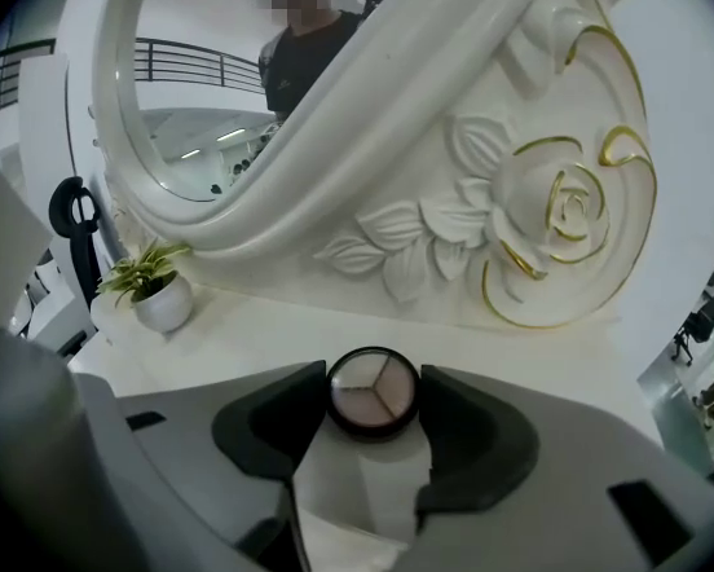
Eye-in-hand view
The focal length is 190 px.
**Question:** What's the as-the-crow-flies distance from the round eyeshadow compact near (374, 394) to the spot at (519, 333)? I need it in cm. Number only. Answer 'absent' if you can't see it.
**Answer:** 12.1

